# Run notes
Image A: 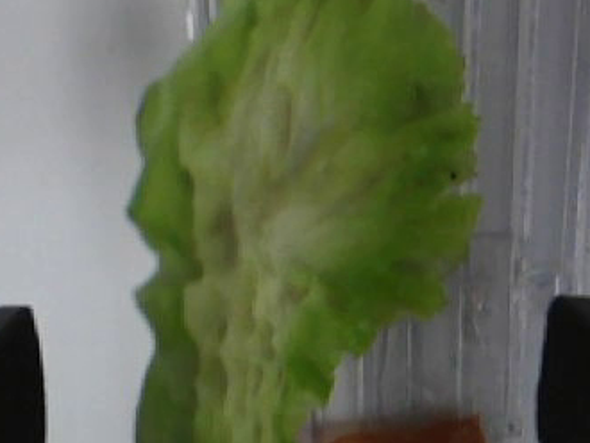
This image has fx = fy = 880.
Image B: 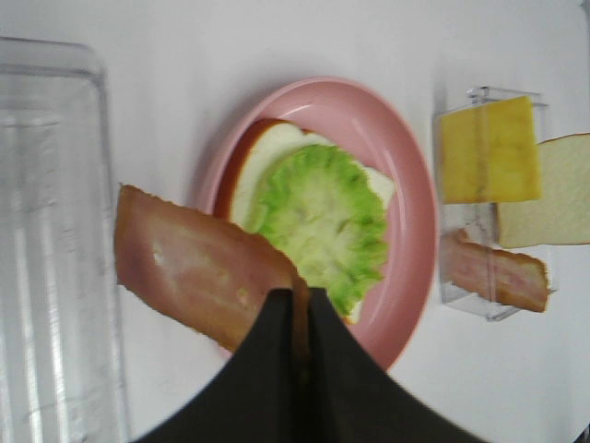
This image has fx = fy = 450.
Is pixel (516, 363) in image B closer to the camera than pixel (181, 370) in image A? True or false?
False
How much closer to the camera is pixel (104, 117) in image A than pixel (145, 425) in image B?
6.3 centimeters
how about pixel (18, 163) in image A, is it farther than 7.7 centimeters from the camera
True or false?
True
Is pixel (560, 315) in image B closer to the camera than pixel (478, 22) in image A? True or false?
False
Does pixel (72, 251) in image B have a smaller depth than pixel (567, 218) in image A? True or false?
False
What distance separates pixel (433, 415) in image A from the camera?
About 20.6 centimeters
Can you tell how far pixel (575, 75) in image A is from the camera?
About 17.6 centimeters
